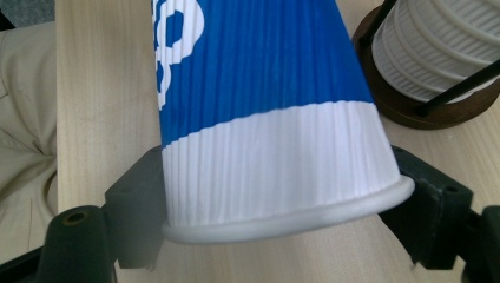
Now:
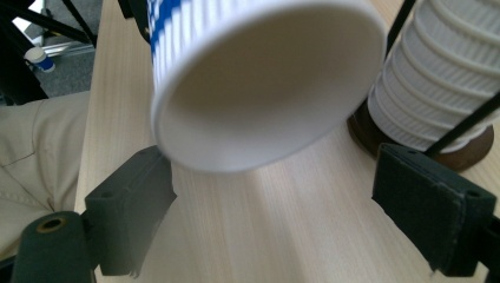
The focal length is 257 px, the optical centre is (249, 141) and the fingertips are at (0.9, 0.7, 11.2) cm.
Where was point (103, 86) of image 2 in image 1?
[70, 19]
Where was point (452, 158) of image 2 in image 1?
[454, 109]
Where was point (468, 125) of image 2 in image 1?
[477, 78]
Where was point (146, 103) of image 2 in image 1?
[123, 40]
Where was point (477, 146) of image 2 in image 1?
[481, 98]
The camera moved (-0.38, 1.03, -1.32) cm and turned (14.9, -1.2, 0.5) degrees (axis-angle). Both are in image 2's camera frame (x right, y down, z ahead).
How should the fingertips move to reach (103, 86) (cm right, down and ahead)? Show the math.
Same point in image 1: (70, 19)
Lens distortion: small
Corrected for the turn = (70, 19) rotated by (-14.9, 1.2, -0.5) degrees = (91, 96)
Parallax in x = 91 - 103 = -12 px
Pixels from centre = 91 - 249 = -158 px
Depth = (focal length * move right - pixels from centre * move ahead) / parallax = (257 * (-0.38) - (-158) * (-1.32)) / (-12) = (-97.66 - 208.56) / (-12) = -306.22 / (-12) = 25.5 cm
Right of the camera ≈ -14.6 cm
Down from the camera ≈ -5.5 cm
From the fingertips = (right, down, depth) - fingertips = (-14.6, -5.5, 25.5) - (0.9, 0.7, 11.2) = (-15.5, -6.2, 14.3) cm
Would the fingertips close on that exact spot? no
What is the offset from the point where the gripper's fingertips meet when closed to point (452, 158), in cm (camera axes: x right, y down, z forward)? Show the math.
Same point in image 1: (454, 109)
Lens distortion: small
Corrected for the turn = (454, 109) rotated by (-14.9, 1.2, -0.5) degrees = (463, 174)
Parallax in y = 174 - 158 = 16 px
Pixels from centre = 174 - 141 = 33 px
Depth = (focal length * move down - pixels from centre * move ahead) / parallax = (257 * 1.03 - 33 * (-1.32)) / 16 = (264.71 - (-43.56)) / 16 = 308.27 / 16 = 19.3 cm
Right of the camera ≈ 15.4 cm
Down from the camera ≈ 1.3 cm
From the fingertips = (right, down, depth) - fingertips = (15.4, 1.3, 19.3) - (0.9, 0.7, 11.2) = (14.5, 0.6, 8.1) cm
Would the fingertips close on that exact spot? no
